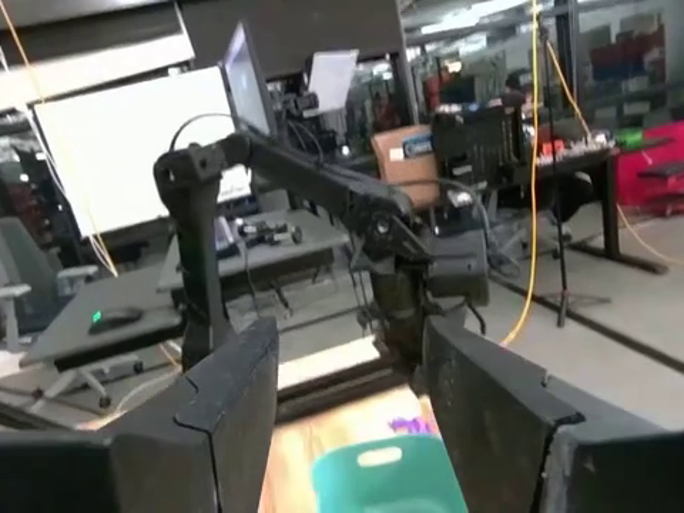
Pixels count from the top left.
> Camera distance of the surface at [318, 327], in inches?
118.6 in from the camera.
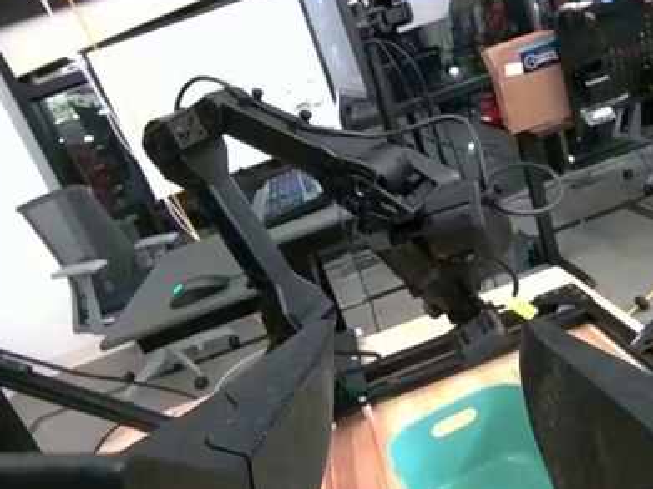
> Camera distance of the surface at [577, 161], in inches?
133.2 in from the camera.
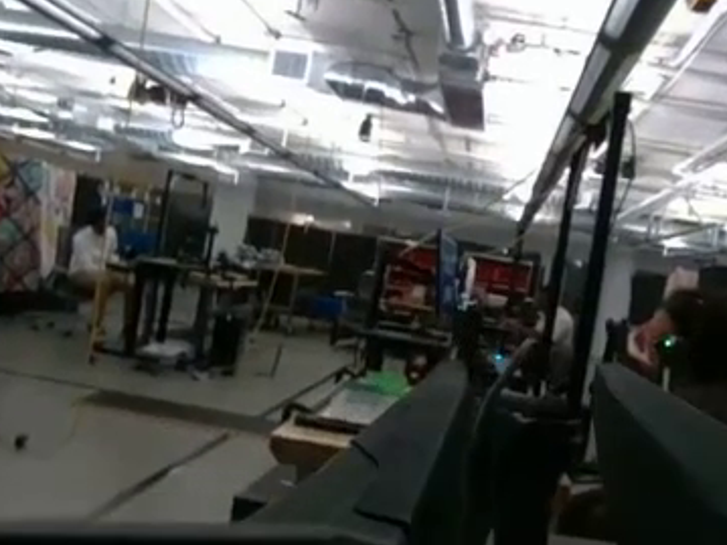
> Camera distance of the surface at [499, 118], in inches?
215.3 in from the camera.
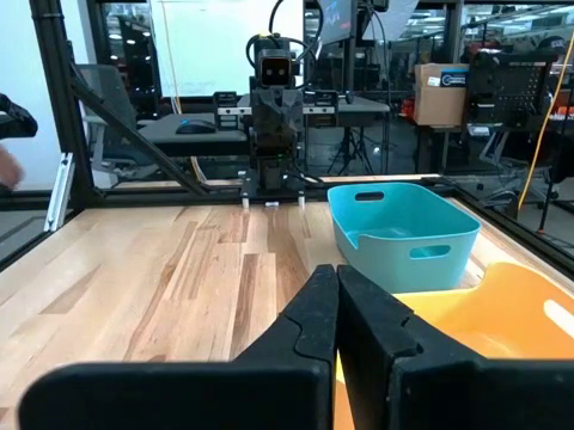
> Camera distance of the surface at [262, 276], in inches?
19.4 in from the camera.
